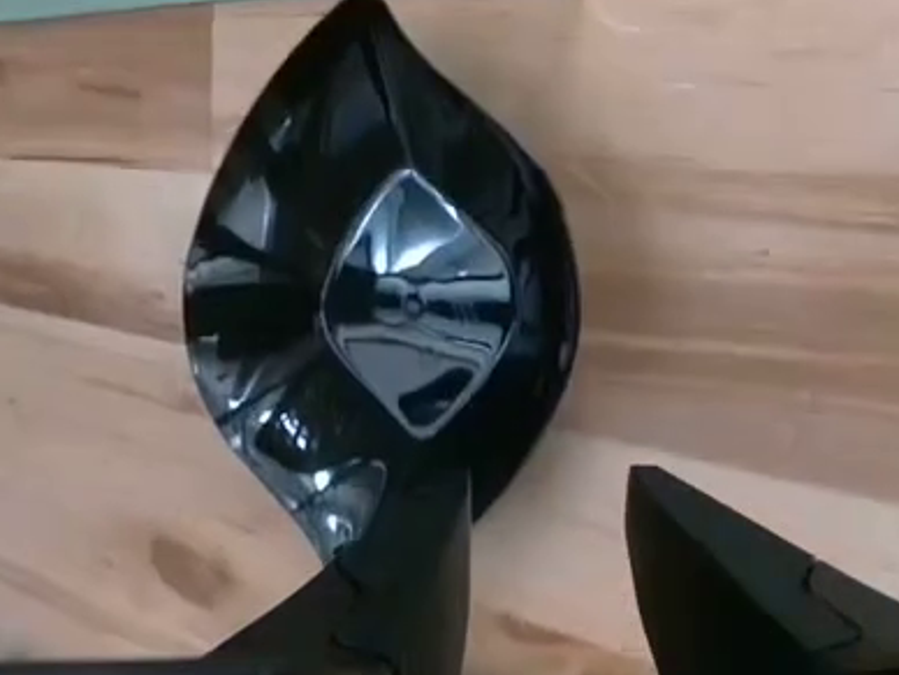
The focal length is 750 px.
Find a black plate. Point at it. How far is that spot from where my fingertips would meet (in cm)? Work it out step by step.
Where the fingertips would meet: at (556, 496), depth ≈ 10.9 cm
Black plate: at (383, 293), depth ≈ 13.3 cm
Ahead = object depth - fingertip depth = 13.3 - 10.9 = 2.4 cm
Right of the fingertips ≈ -2.8 cm
Down from the fingertips ≈ -3.2 cm
Straight-line distance = √(ahead² + right² + down²) = √(2.4² + (-2.8)² + (-3.2)²) = 4.9 cm
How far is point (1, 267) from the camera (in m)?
0.23
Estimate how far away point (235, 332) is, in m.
0.14
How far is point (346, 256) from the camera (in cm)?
13.5
